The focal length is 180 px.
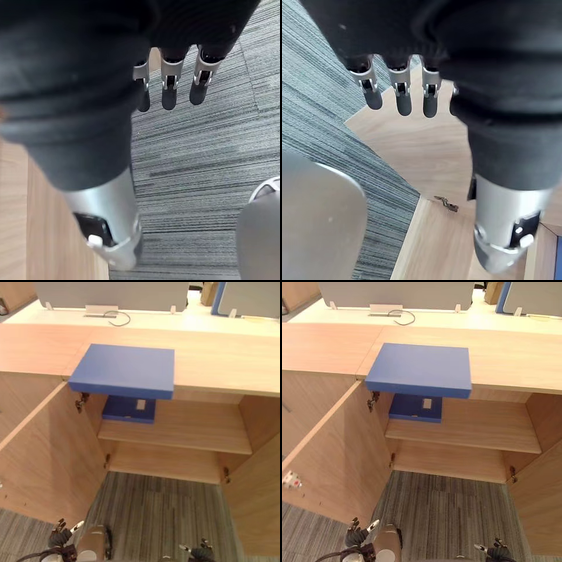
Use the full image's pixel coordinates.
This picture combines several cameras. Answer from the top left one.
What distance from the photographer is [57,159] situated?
49mm

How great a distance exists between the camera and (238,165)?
51.1 cm

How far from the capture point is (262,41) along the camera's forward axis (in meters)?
0.539

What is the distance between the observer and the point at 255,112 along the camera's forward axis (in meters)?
0.515

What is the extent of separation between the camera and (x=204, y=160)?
0.556 m

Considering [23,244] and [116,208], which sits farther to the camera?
[23,244]

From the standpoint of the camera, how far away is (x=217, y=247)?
1.620 ft

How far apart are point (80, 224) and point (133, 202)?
0.77 inches

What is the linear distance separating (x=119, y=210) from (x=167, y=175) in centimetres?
55.9

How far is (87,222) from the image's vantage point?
0.060 m

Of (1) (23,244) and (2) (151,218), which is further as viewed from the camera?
(1) (23,244)

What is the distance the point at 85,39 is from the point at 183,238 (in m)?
0.618

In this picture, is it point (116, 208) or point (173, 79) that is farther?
point (173, 79)

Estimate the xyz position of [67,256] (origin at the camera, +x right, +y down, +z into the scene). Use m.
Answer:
(-0.263, 0.424, 0.636)

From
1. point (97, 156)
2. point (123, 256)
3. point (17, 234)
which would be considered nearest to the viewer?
point (97, 156)

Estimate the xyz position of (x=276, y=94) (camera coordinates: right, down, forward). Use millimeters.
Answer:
(395, -131, 498)

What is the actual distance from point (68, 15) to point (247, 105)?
0.604 metres

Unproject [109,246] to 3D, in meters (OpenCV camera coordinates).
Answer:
(-0.012, 0.041, 0.067)

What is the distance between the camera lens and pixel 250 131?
512 millimetres

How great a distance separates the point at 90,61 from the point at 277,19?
74.1 centimetres

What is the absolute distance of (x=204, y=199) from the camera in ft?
1.752

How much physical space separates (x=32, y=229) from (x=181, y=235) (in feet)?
1.993

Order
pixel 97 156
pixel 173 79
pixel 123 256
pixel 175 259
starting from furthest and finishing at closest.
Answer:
pixel 175 259, pixel 173 79, pixel 123 256, pixel 97 156
